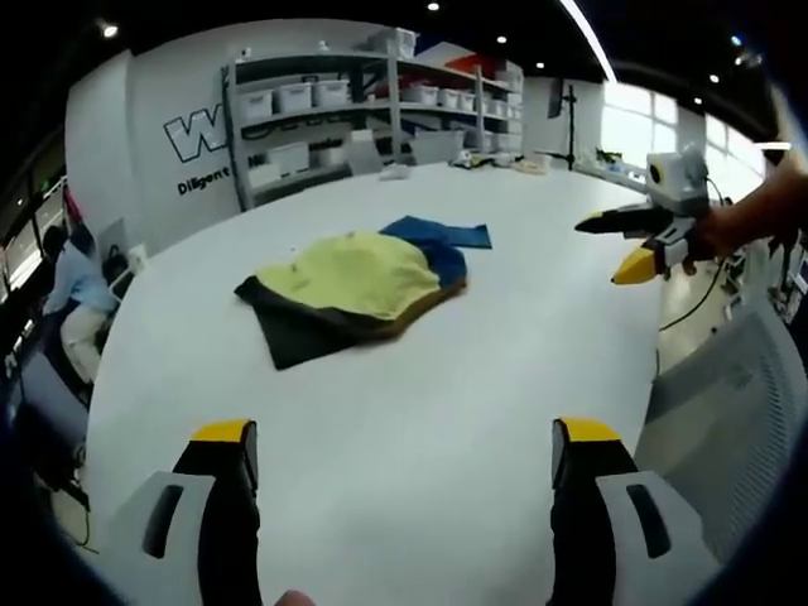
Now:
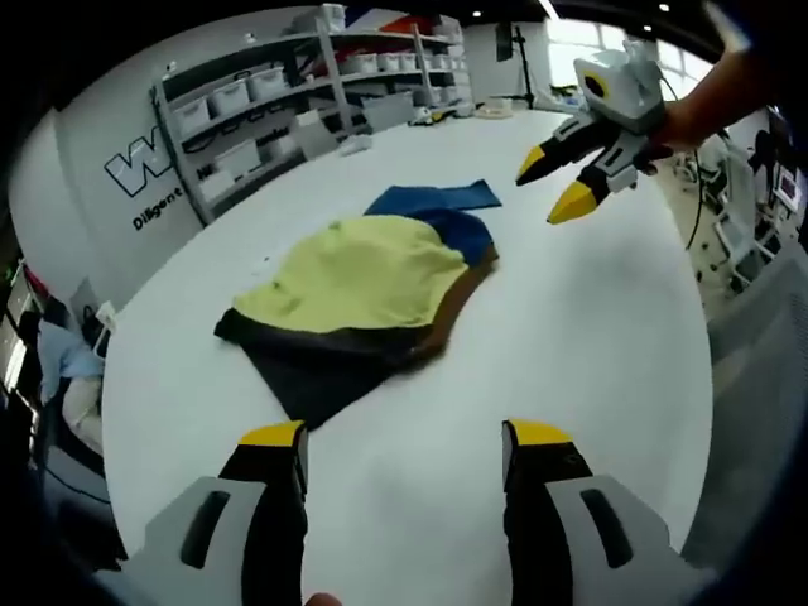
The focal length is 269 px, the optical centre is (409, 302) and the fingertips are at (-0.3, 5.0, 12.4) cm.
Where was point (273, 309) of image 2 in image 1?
[286, 284]
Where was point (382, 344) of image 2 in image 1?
[353, 322]
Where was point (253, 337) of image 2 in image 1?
[263, 300]
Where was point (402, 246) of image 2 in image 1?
[393, 260]
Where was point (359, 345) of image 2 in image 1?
[337, 319]
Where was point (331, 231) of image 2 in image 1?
[346, 238]
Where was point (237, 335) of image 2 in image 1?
[251, 296]
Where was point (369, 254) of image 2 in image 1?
[367, 260]
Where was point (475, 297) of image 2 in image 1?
[435, 309]
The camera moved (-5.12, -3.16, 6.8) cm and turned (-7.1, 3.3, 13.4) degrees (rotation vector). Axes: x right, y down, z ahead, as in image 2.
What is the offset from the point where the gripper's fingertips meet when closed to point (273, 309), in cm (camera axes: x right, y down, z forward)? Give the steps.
Match in image 1: (286, 284)
Lens distortion: small
With the camera's turn undone = (286, 284) rotated by (7.1, -3.3, -13.4) degrees = (261, 282)
Disparity in y = 282 - 309 = -27 px
Pixels from centre = 282 - 302 = -20 px
Depth = (focal length · move down - pixels from centre · move ahead) / disparity = (269 · (-3.16) - (-20) · 6.8) / (-27) = (-850.04 - (-136)) / (-27) = -714.04 / (-27) = 26.4 cm
Right of the camera ≈ -14.7 cm
Down from the camera ≈ 0.8 cm
From the fingertips = (right, down, depth) - fingertips = (-14.7, 0.8, 26.4) - (-0.3, 5.0, 12.4) = (-14.4, -4.2, 14.0) cm
Between the fingers? no
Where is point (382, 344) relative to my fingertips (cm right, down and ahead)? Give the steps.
Match in image 1: (353, 322)
Lens distortion: small
With the camera's turn undone = (353, 322) rotated by (7.1, -3.3, -13.4) degrees = (339, 303)
Disparity in x = 339 - 382 = -43 px
Pixels from centre = 339 - 409 = -70 px
Depth = (focal length · move right - pixels from centre · move ahead) / disparity = (269 · (-5.12) - (-70) · 6.8) / (-43) = (-1377.28 - (-476)) / (-43) = -901.28 / (-43) = 21.0 cm
Right of the camera = (x - centre x) · depth / focal length = (382 - 409) · 21.0 / 269 = -2.1 cm
Down from the camera = (y - centre y) · depth / focal length = (344 - 302) · 21.0 / 269 = 3.3 cm
From the fingertips = (right, down, depth) - fingertips = (-2.1, 3.3, 21.0) - (-0.3, 5.0, 12.4) = (-1.8, -1.7, 8.6) cm
Between the fingers? no
